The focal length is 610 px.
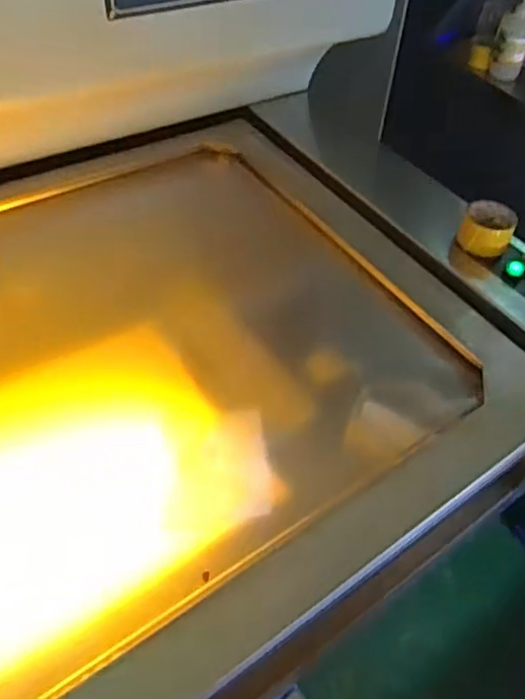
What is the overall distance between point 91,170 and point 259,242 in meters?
0.338

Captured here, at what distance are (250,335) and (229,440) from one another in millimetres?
336

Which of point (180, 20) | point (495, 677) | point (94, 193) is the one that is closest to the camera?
point (180, 20)

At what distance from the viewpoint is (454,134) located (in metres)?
1.579

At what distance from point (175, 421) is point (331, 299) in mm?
388

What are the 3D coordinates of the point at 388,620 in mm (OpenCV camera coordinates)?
(331, 690, 1618)

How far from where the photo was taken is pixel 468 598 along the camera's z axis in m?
1.598

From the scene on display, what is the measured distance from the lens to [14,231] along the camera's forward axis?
1.113 m

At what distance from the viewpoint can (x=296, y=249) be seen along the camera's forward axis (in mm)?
1193

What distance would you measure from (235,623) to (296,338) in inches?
20.27

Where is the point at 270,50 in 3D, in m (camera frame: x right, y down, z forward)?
(0.015, -0.548, 1.066)

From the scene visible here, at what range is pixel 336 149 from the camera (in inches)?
67.34

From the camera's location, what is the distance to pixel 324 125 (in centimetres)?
168.9

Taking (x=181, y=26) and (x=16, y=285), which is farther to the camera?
(x=16, y=285)

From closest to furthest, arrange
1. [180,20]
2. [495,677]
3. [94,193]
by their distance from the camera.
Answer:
1. [180,20]
2. [94,193]
3. [495,677]

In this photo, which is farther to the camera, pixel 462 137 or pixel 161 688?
pixel 462 137

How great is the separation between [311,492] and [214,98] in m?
0.729

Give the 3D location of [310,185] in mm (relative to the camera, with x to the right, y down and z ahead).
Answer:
(89, -301, 1080)

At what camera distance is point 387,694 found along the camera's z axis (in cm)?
157.4

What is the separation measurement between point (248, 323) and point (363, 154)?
0.736 metres

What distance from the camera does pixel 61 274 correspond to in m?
1.175

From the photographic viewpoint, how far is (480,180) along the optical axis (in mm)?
1590
